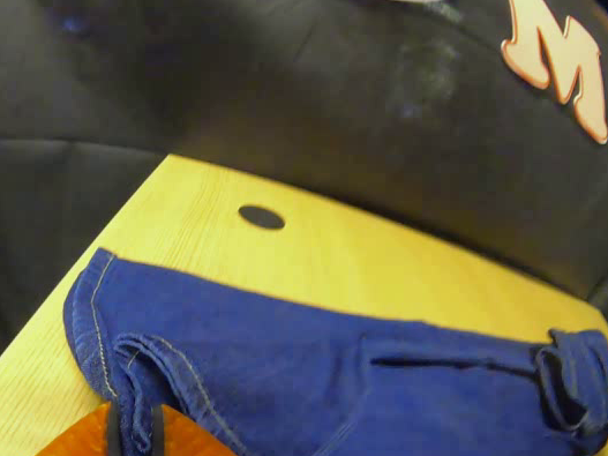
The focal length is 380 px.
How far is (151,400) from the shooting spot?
143mm

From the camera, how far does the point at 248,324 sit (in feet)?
0.771

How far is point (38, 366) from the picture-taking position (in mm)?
139

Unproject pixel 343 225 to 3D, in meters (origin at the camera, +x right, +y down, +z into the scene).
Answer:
(0.052, -0.004, 0.484)

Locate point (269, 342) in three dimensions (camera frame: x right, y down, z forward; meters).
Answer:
(-0.019, 0.082, 0.227)

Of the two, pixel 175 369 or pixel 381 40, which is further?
pixel 381 40

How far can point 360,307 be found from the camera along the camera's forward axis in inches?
12.98

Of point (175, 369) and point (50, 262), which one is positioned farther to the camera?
point (50, 262)

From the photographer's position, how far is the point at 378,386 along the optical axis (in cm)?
23.0

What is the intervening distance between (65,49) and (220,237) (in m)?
0.354

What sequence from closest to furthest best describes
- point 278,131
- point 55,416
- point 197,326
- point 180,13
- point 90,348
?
1. point 55,416
2. point 90,348
3. point 197,326
4. point 180,13
5. point 278,131

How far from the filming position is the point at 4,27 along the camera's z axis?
31.0 cm

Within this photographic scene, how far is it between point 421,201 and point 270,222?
258 mm

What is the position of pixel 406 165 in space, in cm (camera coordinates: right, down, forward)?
(15.2, -9.9, 51.1)

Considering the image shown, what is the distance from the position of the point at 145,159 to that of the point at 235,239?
0.741 ft

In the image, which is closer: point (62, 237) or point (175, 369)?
point (175, 369)

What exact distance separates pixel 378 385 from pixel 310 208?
30.5cm

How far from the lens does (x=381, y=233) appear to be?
20.15 inches

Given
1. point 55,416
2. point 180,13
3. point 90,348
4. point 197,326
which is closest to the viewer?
point 55,416

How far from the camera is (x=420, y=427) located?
208 millimetres

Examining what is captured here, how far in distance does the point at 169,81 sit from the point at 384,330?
1.324 ft

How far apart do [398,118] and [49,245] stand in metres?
0.578

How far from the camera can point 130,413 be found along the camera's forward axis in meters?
0.121
